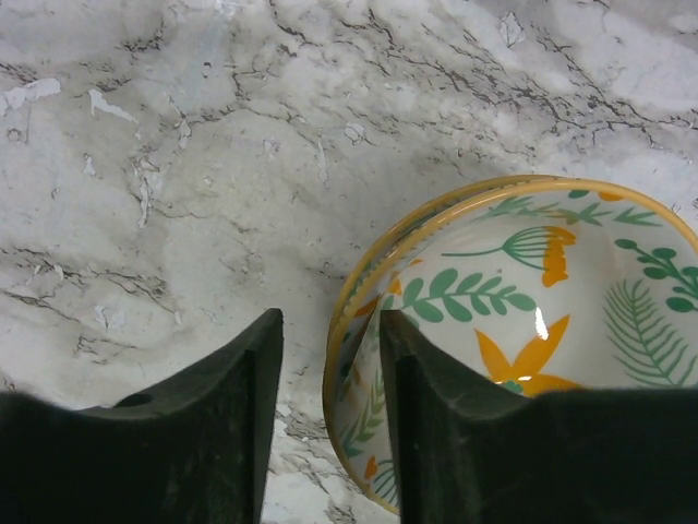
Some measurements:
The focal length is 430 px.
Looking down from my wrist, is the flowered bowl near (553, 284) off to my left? Nope.
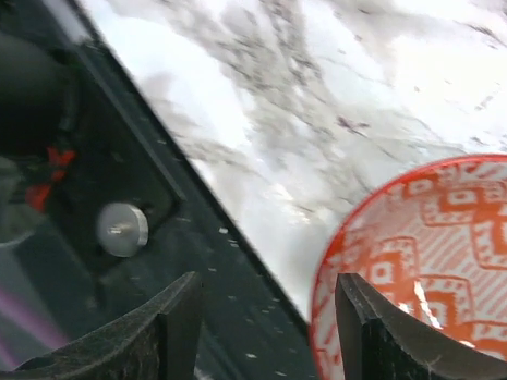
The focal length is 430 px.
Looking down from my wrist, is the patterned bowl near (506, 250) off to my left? Nope.
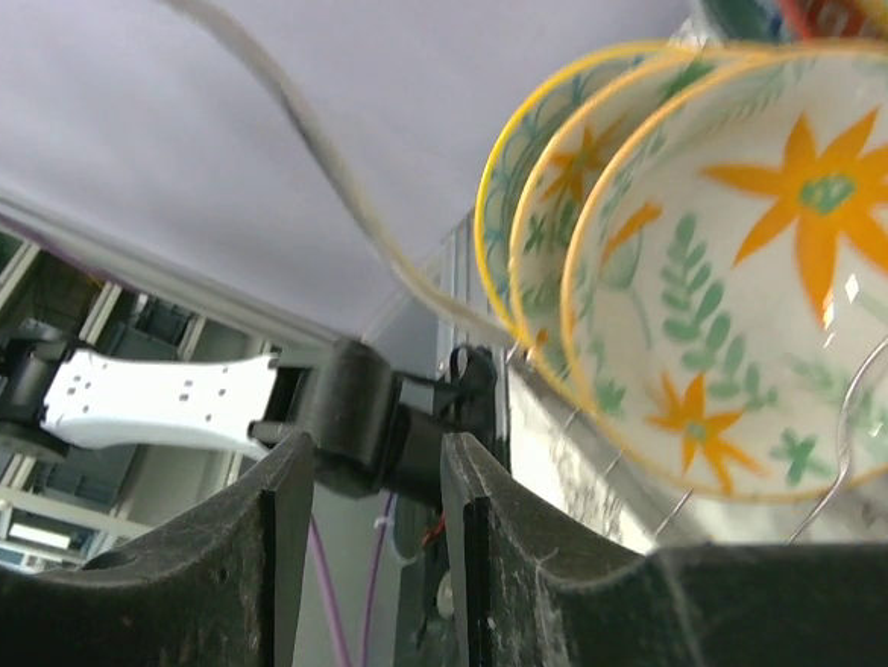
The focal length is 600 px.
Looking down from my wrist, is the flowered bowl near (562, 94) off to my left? Nope.
